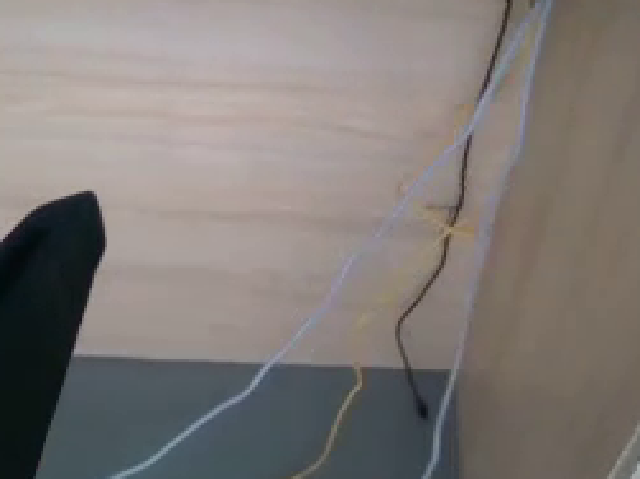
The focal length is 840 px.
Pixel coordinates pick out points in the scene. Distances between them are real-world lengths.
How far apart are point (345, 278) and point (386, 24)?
40.0 cm

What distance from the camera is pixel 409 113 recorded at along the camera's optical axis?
0.986m

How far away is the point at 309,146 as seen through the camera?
1031 millimetres

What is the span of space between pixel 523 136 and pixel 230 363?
2.003ft

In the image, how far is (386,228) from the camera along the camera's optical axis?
111.6 centimetres

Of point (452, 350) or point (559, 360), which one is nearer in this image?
point (559, 360)

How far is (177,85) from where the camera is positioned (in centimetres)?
98.3

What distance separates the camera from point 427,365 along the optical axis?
4.272 feet

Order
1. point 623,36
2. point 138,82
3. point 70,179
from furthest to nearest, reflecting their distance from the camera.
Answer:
point 70,179
point 138,82
point 623,36

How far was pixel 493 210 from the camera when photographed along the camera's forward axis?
1064 millimetres

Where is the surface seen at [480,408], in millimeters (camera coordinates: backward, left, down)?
(-1095, -211, 219)

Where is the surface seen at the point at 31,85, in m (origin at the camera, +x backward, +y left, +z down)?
(-0.996, 0.323, -0.175)

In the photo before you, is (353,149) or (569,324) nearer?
(569,324)

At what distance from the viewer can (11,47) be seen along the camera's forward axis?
96.1 centimetres

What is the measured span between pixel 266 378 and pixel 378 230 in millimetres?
328

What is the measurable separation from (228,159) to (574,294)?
0.482 m

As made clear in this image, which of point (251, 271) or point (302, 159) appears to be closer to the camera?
point (302, 159)

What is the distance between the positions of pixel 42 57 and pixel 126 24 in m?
0.110

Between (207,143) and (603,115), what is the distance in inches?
19.80

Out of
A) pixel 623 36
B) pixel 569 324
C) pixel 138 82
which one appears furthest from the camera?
pixel 138 82

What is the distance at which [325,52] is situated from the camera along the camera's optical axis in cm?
93.8

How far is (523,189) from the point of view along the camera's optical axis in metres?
0.933

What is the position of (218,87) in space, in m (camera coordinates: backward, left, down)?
(-0.982, 0.112, -0.172)
